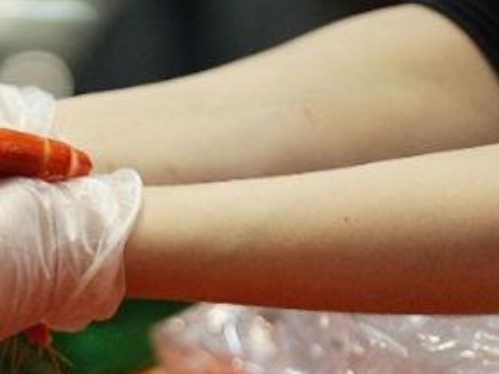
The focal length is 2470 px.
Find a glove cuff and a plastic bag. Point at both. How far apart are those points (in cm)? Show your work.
Glove cuff: at (94, 248), depth ≈ 95.1 cm
Plastic bag: at (423, 369), depth ≈ 112.5 cm
Offset across the image ≈ 16.5 cm
Depth offset = 112.5 − 95.1 = 17.4 cm
Total distance = √(offset across the image² + depth offset²) = √(16.5² + 17.4²) = 24.0 cm
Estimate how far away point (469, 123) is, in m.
1.18
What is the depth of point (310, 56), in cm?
119.6
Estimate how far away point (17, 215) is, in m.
0.93
